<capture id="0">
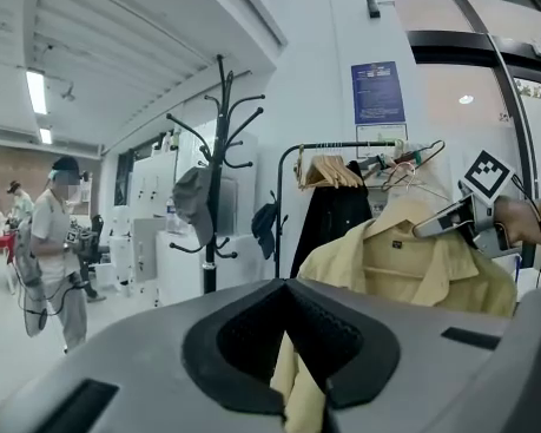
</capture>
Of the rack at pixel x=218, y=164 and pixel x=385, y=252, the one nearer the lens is pixel x=385, y=252.
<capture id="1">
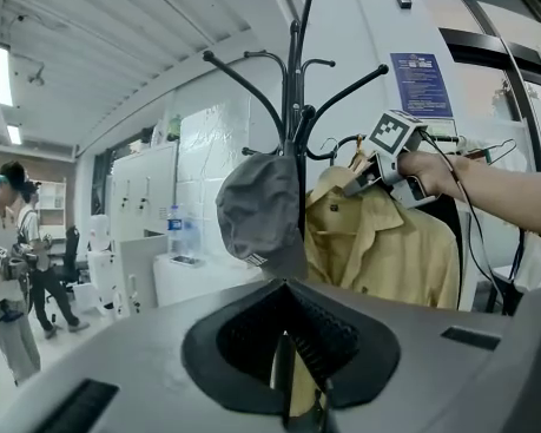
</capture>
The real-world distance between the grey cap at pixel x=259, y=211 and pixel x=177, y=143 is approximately 76 cm.
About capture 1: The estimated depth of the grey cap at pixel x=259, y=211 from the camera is 30 cm.
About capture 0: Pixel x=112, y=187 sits 375 cm from the camera.
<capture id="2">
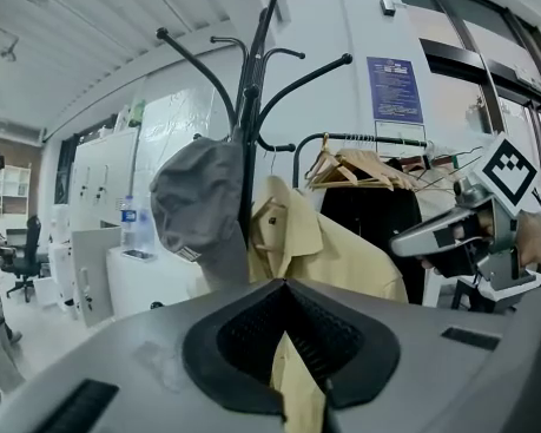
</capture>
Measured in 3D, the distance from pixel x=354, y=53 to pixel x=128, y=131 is 139 cm.
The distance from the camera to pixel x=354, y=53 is 77 cm.
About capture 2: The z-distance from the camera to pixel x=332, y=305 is 8 cm.
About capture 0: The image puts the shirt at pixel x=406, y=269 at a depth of 30 cm.
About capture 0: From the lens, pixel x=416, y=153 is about 59 cm away.
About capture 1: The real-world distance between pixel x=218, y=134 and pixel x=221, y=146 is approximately 6 cm.
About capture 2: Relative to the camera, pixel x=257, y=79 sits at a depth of 29 cm.
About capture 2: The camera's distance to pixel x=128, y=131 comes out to 70 cm.
